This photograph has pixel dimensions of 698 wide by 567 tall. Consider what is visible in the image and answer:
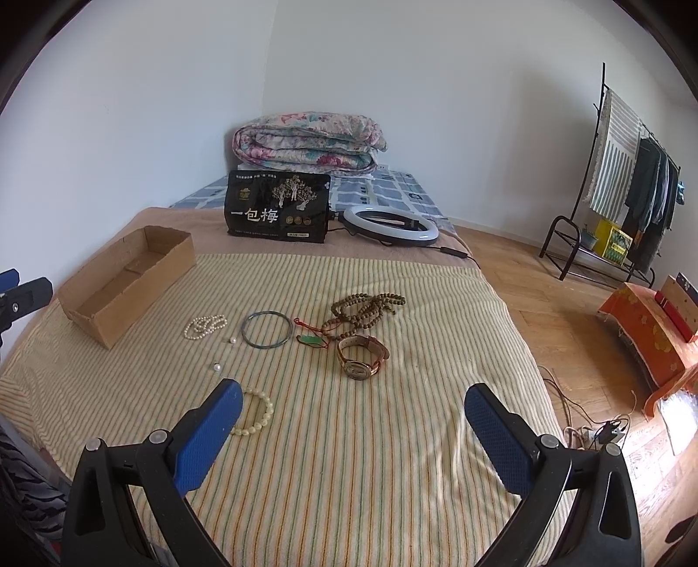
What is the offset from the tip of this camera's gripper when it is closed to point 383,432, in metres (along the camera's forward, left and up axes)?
(0.126, -0.033, -0.097)

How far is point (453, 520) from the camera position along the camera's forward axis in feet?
0.58

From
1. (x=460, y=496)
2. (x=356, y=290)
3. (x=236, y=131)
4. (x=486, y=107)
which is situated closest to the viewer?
(x=460, y=496)

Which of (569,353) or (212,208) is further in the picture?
(569,353)

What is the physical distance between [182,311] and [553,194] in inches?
92.60

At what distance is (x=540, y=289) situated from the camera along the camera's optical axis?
1.25m

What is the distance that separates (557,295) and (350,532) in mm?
1628

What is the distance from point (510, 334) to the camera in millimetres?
404

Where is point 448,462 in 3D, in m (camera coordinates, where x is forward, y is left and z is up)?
(0.229, -0.101, -0.165)

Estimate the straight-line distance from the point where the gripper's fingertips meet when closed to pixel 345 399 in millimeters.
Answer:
170

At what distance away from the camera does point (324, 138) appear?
1091mm

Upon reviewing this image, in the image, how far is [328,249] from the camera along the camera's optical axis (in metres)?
0.56

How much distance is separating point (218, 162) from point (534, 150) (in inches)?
79.99

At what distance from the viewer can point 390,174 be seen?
146.0 centimetres

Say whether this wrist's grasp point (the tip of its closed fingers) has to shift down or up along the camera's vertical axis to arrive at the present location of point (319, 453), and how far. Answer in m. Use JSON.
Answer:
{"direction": "down", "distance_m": 0.109}

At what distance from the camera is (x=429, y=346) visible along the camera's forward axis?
0.36 m

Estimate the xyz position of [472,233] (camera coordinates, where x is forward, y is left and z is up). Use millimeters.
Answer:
(1727, -868, 492)

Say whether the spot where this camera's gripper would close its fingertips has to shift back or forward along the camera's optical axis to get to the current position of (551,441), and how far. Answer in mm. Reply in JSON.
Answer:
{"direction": "back", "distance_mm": 72}

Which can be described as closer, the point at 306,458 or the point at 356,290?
the point at 306,458

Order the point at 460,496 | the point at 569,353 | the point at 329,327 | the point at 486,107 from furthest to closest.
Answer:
the point at 486,107, the point at 569,353, the point at 329,327, the point at 460,496

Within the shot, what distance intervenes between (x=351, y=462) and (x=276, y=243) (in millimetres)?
464

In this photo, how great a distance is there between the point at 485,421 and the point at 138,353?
394 millimetres

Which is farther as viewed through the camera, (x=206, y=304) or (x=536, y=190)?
(x=536, y=190)

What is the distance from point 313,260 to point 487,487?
0.46 metres

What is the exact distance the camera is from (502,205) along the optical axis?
1.67 m

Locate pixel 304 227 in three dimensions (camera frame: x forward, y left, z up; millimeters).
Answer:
(552, 99, 163)

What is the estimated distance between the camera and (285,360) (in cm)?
31.4
